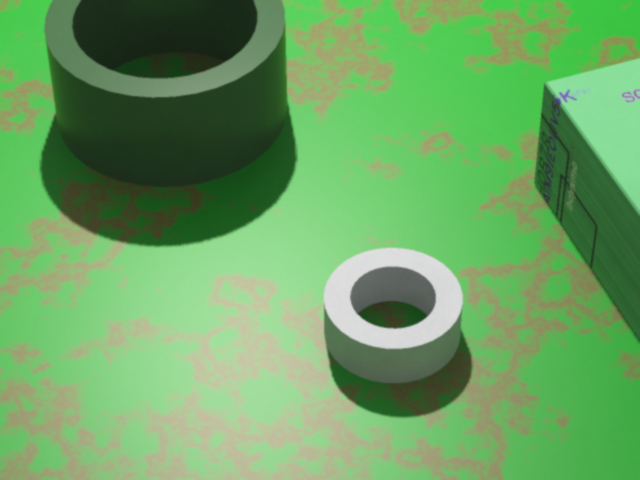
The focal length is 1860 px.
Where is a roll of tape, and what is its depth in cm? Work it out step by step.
Pixel: (387, 345)
Edges: (324, 315), (461, 315)
Size in pixels = 461 - 324 = 137 px
Actual size ~ 5.0 cm
Depth = focal length * actual size / size in pixels = 1860 * 5.0 / 137 = 67.9 cm
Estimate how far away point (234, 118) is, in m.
0.75
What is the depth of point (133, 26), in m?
0.81
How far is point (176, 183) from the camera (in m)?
0.76
